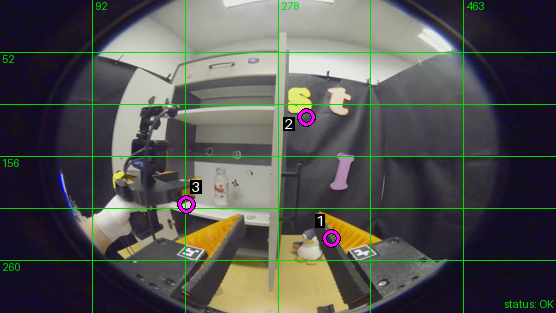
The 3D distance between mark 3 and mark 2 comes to 95.7 centimeters.
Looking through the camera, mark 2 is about 100.6 centimeters away.
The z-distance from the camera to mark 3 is 52.8 centimeters.
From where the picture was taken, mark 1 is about 9.4 centimeters away.
